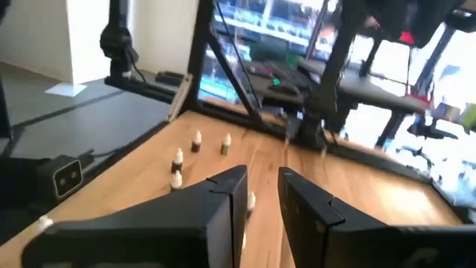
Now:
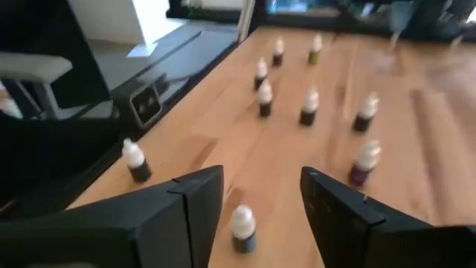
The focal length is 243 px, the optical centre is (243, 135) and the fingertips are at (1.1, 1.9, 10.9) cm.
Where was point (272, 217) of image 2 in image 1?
out of view
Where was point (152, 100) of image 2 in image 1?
[75, 174]
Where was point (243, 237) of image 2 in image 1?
out of view
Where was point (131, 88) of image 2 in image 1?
[58, 162]
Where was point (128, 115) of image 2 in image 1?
[47, 186]
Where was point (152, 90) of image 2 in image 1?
[78, 164]
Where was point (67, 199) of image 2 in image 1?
out of view
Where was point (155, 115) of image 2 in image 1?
[75, 186]
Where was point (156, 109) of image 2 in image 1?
[77, 182]
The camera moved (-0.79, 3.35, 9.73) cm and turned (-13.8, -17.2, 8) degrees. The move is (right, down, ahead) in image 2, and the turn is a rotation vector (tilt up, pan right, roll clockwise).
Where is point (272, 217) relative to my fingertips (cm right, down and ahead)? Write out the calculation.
In image 1: out of view, so can't triangulate
Depth by eye ≈ 21.3 cm
Right of the camera = (x - centre x) × depth / focal length = (272 - 243) × 21.3 / 243 = 2.5 cm
Down from the camera = (y - centre y) × depth / focal length = (217 - 135) × 21.3 / 243 = 7.2 cm
From the fingertips = (right, down, depth) - fingertips = (2.5, 7.2, 21.3) - (1.1, 1.9, 10.9) = (1.4, 5.3, 10.4) cm
Between the fingers? no
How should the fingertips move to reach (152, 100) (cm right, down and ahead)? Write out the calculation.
In image 1: (75, 174)
Lens distortion: small
With the camera's turn undone = (75, 174) rotated by (13.8, 17.2, -8) degrees = (170, 129)
Disparity in y = 129 - 100 = 29 px
Pixels from centre = 129 - 135 = -6 px
Depth = (focal length × move down - pixels from centre × move ahead) / disparity = (243 × 3.35 - (-6) × 9.73) / 29 = (814.05 - (-58.38)) / 29 = 872.43 / 29 = 30.1 cm
Right of the camera = (x - centre x) × depth / focal length = (152 - 243) × 30.1 / 243 = -11.3 cm
Down from the camera = (y - centre y) × depth / focal length = (100 - 135) × 30.1 / 243 = -4.3 cm
From the fingertips = (right, down, depth) - fingertips = (-11.3, -4.3, 30.1) - (1.1, 1.9, 10.9) = (-12.4, -6.2, 19.2) cm
Between the fingers? no
